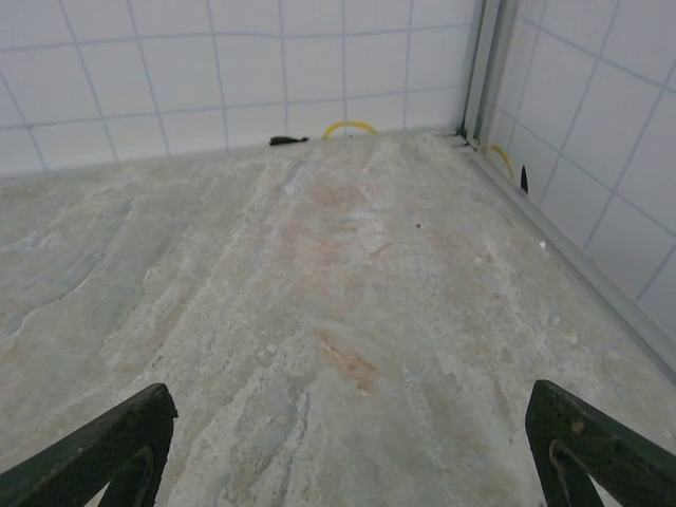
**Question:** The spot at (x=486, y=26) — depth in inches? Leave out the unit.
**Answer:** 18.1

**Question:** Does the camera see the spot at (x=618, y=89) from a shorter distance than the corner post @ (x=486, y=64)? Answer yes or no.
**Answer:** Yes

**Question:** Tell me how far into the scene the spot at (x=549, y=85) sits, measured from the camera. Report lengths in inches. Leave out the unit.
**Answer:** 16.4

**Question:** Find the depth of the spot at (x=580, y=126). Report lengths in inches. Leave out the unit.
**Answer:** 15.2

